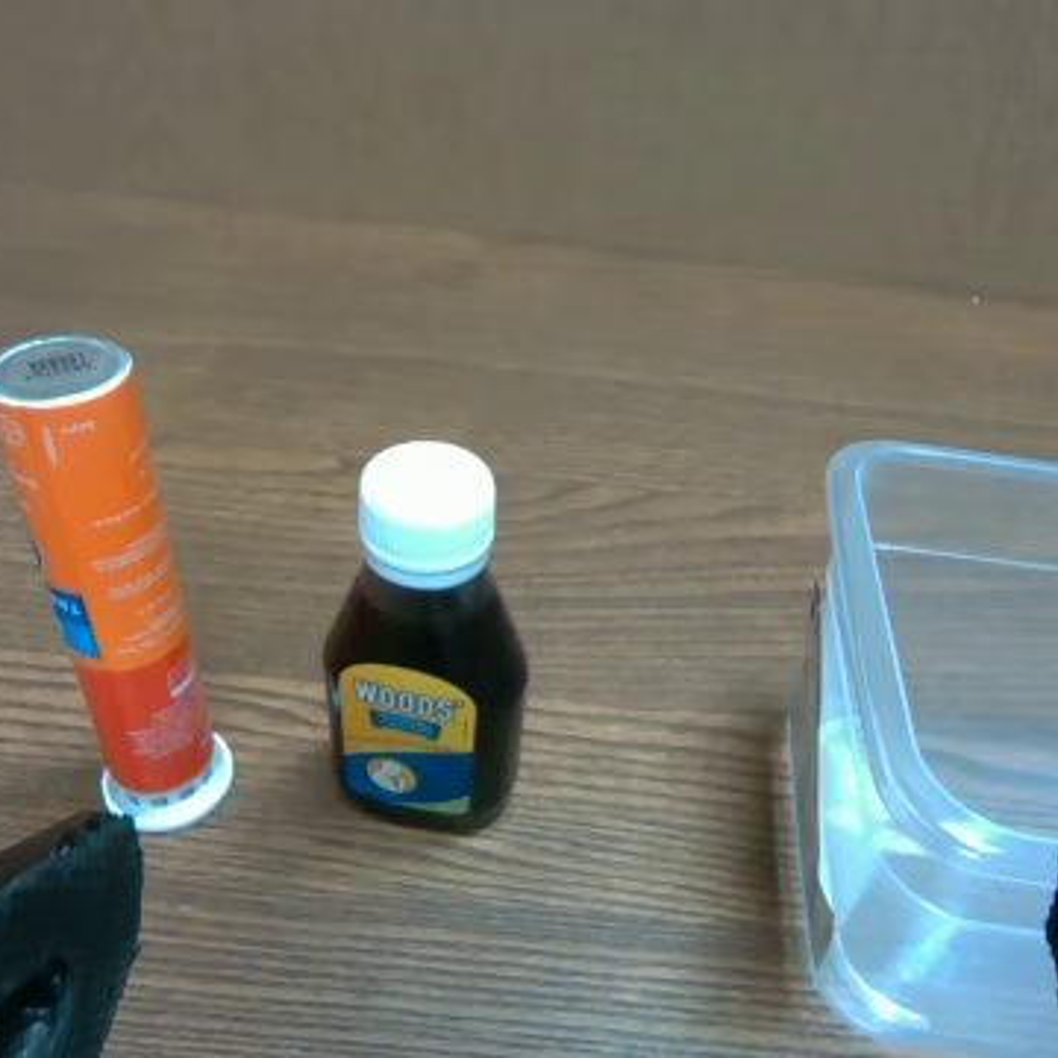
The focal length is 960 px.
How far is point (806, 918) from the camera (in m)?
0.260
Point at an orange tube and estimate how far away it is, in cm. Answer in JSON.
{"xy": [95, 574], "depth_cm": 19.9}
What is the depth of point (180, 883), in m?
0.248
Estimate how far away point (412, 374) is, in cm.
45.4
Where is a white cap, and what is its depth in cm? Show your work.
Position in the image: (430, 512)
Opposite edges: (427, 442), (427, 589)
Apparent size = 589 - 442 = 147 px
Actual size ≈ 3.3 cm
Distance from the camera = focal length * actual size / apparent size = 960 * 3.3 / 147 = 21.6 cm
